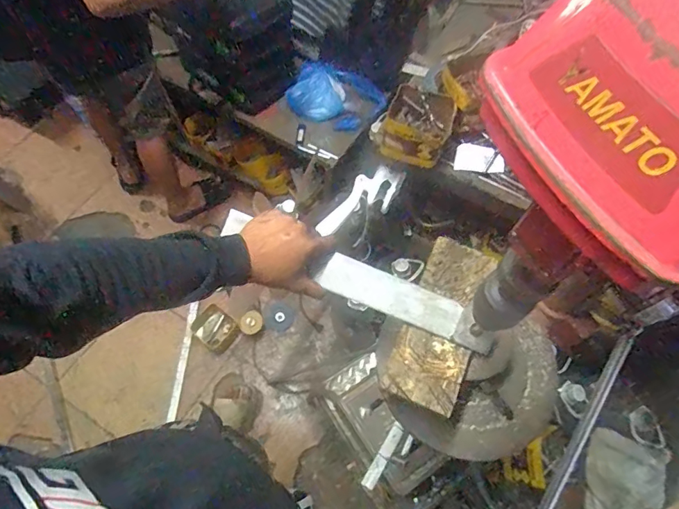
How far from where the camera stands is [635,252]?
0.21 metres

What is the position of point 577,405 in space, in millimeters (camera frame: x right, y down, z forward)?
(599, 380, 1156)

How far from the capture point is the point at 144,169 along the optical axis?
1764mm

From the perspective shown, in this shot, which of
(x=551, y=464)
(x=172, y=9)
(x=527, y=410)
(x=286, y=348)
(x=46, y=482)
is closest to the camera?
(x=46, y=482)

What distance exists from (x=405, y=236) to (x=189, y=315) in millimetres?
782

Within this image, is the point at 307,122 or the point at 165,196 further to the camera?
the point at 165,196

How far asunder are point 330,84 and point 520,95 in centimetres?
116.5

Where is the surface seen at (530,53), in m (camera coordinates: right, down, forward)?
(0.100, -0.106, 0.241)

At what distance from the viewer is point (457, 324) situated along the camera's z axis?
0.58 metres

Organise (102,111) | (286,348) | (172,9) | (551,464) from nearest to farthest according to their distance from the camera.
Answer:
(551,464), (172,9), (286,348), (102,111)

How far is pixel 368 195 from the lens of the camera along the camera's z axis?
1025mm

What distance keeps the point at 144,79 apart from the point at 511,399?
1482mm

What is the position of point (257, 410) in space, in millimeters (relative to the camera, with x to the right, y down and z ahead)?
(-254, 488, 1432)

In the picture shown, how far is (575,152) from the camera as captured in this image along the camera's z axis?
225 mm

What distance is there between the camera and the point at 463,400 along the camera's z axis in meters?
0.62

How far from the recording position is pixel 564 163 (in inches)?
9.00

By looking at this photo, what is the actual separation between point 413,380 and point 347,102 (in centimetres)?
103.0

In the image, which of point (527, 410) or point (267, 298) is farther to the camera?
point (267, 298)

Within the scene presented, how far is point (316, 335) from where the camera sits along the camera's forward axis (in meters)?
1.57

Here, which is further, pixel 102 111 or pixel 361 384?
pixel 102 111

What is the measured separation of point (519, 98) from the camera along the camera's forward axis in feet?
0.80

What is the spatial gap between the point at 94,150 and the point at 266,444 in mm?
1260

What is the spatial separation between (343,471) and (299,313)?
53.3 centimetres
